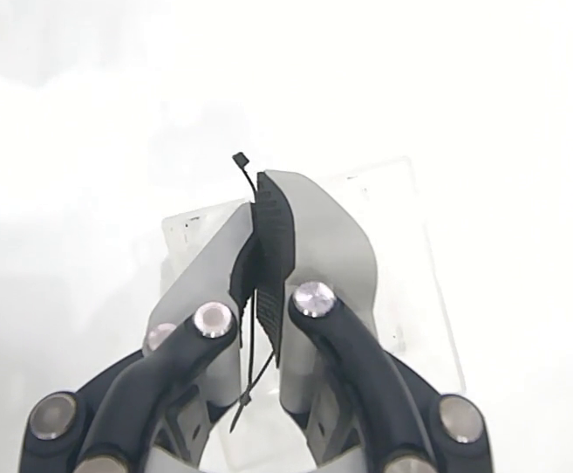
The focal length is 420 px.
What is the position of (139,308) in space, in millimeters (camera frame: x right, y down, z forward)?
(-66, 33, 186)

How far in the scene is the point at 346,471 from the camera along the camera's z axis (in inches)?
2.59

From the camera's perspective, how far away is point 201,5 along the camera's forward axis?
0.177 metres

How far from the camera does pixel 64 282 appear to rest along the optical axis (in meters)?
0.180

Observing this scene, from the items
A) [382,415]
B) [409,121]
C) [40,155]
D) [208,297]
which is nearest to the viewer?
[382,415]

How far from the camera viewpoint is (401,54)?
7.64 inches

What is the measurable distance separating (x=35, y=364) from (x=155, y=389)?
14.1 centimetres

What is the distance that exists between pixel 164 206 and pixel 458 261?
14.1 centimetres

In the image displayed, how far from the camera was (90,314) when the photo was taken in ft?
0.599

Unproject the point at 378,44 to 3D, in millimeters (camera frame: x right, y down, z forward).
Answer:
(43, -89, 192)

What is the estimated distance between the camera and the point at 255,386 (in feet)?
0.652

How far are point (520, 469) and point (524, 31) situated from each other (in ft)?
0.721

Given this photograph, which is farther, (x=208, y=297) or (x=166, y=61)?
(x=166, y=61)

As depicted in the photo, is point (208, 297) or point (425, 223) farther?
point (425, 223)

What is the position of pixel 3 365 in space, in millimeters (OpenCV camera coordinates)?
(-122, 57, 179)

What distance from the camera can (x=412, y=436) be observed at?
0.068 m

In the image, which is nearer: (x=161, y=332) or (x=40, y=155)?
(x=161, y=332)

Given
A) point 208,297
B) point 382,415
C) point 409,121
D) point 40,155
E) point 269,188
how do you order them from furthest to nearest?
1. point 409,121
2. point 40,155
3. point 269,188
4. point 208,297
5. point 382,415

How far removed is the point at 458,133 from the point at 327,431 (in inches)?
6.40

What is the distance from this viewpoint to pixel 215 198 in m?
0.187

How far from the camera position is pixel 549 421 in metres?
0.222

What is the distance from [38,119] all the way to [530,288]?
246 mm

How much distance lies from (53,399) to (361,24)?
188 millimetres
